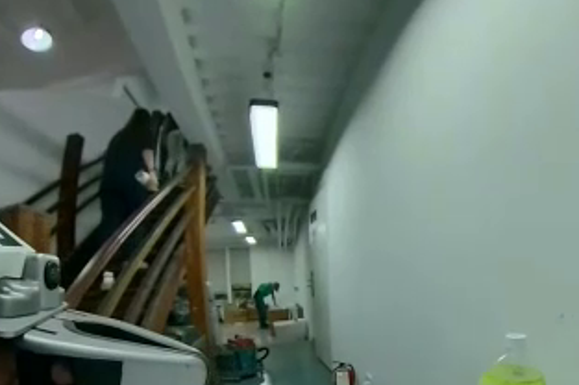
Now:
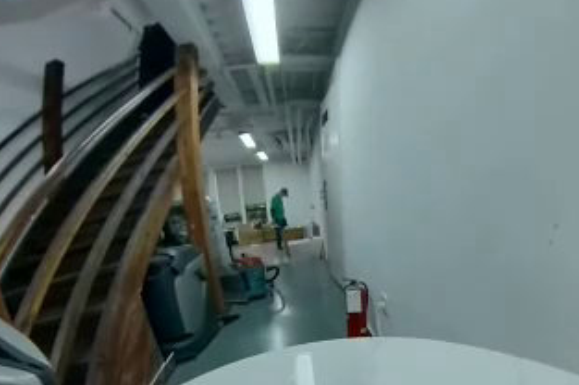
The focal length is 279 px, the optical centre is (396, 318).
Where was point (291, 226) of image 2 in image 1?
[276, 308]
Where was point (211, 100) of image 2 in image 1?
[212, 192]
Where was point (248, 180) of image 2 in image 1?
[235, 261]
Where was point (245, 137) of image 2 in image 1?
[237, 224]
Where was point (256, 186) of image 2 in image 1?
[242, 266]
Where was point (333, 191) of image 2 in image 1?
[321, 281]
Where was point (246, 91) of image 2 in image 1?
[243, 186]
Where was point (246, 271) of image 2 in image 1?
[240, 351]
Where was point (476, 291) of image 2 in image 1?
[436, 370]
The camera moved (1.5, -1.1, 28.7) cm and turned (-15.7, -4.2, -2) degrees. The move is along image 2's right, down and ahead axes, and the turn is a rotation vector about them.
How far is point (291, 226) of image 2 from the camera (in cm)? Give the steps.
Same point in image 1: (276, 308)
Lens distortion: too large to triangulate
Estimated depth ≈ 352.4 cm
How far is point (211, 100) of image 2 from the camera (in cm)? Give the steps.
Same point in image 1: (212, 192)
Lens distortion: too large to triangulate
Estimated depth ≈ 225.9 cm
